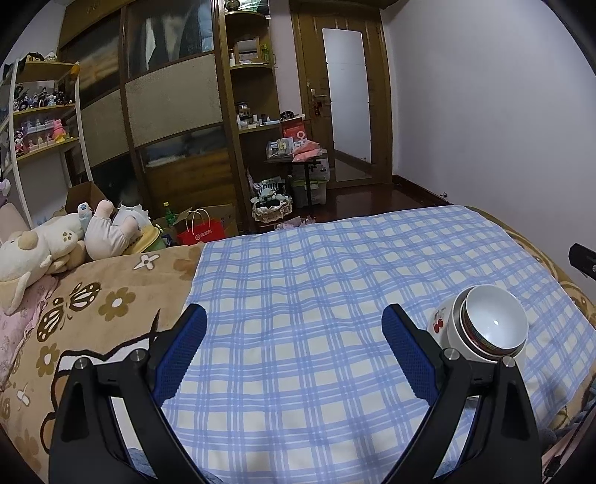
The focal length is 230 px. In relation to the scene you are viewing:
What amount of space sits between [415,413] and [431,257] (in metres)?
0.35

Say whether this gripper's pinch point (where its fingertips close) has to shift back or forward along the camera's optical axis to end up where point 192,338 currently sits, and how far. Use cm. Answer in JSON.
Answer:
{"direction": "back", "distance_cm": 4.3}

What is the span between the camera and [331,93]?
5.899 feet

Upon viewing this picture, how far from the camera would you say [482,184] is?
1.16m

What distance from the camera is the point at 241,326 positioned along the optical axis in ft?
1.19

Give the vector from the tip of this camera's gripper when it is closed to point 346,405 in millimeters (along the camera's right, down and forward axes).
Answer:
(66, 171, 100)

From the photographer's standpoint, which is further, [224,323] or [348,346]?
[224,323]

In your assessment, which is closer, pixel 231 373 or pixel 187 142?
pixel 231 373

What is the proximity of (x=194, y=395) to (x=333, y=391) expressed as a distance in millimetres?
194

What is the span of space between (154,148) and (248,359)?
1.55 meters

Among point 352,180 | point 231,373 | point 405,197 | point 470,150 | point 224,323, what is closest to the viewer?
point 231,373

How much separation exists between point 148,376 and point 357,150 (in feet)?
7.84

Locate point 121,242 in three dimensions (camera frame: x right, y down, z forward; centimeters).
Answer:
(-64.6, 0.1, 67.5)

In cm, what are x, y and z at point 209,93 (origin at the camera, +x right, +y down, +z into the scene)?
(-52.7, -91.3, 111.8)

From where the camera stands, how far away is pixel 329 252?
51.7 centimetres

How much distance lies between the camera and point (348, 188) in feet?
7.44

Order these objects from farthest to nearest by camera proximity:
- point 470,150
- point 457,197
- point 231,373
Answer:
point 457,197, point 470,150, point 231,373

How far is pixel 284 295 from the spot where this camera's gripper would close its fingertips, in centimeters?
30.4

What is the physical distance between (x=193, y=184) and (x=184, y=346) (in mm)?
1565

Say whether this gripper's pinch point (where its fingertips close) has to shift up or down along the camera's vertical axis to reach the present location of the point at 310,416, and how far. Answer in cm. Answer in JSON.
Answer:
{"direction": "down", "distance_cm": 18.2}

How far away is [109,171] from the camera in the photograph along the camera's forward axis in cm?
124.3

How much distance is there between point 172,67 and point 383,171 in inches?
84.75

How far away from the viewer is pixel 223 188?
4.802ft

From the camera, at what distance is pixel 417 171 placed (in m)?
1.90

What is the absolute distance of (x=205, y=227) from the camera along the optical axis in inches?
43.26

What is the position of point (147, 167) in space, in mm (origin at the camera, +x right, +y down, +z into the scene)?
(-1032, -522, 1306)
